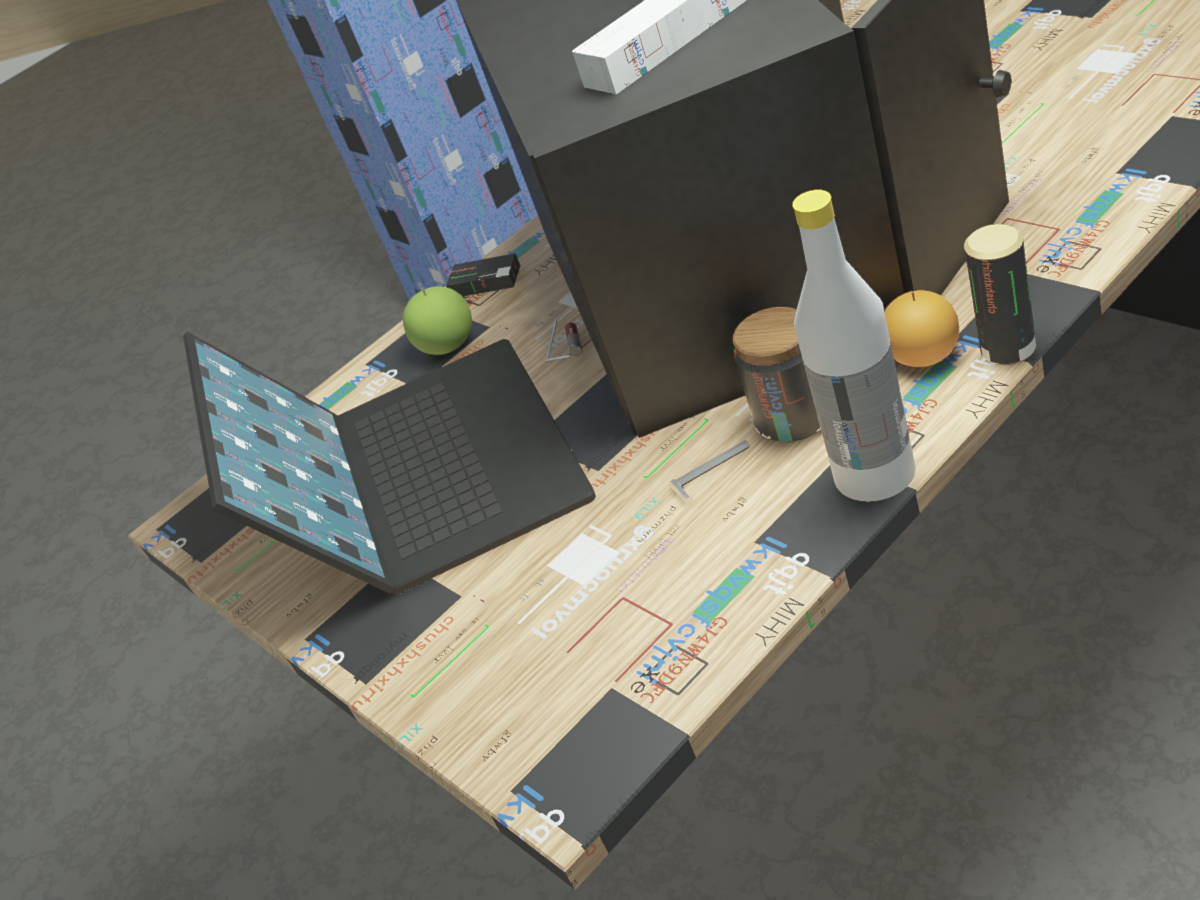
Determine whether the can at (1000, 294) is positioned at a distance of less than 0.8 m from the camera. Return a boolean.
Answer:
False
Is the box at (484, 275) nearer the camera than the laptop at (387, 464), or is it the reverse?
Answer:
laptop
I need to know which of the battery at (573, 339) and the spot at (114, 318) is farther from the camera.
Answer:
spot at (114, 318)
